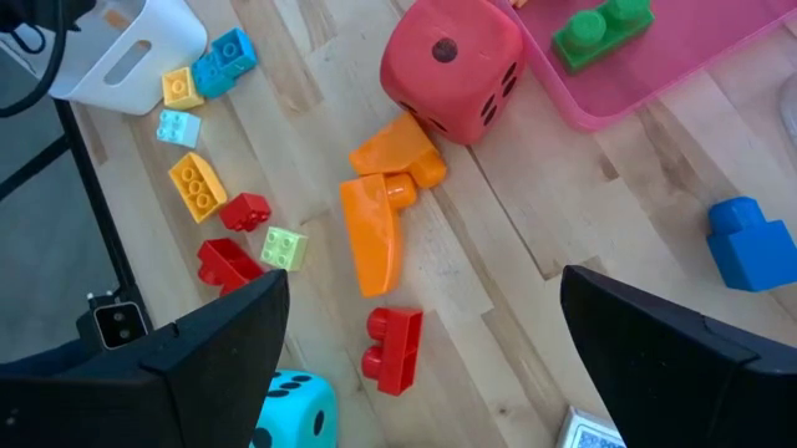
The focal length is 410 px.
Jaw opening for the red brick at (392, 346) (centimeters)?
Roughly 4.1 cm
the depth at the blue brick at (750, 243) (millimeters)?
Roughly 253 mm
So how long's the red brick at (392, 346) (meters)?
Roughly 0.066 m
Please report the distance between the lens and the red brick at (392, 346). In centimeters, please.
Roughly 31.2 cm
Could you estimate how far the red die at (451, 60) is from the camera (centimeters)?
Roughly 26.6 cm
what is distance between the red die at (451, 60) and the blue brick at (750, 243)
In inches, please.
Roughly 8.8 in
